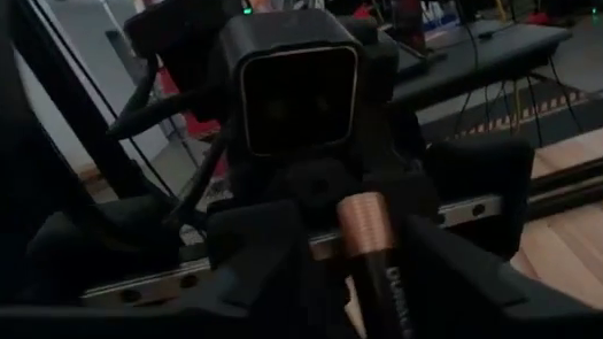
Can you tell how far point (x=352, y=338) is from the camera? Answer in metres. 0.097 metres.
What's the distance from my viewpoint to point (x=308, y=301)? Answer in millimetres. 101 millimetres.
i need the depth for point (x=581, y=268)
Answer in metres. 0.435 metres.
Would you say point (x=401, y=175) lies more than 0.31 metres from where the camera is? No.
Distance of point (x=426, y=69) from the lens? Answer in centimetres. 87.0 centimetres.
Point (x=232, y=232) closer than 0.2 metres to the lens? Yes.
